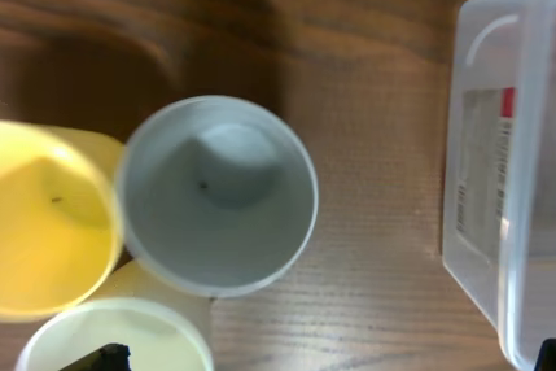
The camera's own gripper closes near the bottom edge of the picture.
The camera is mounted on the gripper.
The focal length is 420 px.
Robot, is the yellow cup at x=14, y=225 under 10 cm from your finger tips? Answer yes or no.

No.

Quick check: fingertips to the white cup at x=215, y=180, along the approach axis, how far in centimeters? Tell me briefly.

Roughly 15.5 cm ahead of the tips.

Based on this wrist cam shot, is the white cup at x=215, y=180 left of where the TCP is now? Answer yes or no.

Yes.

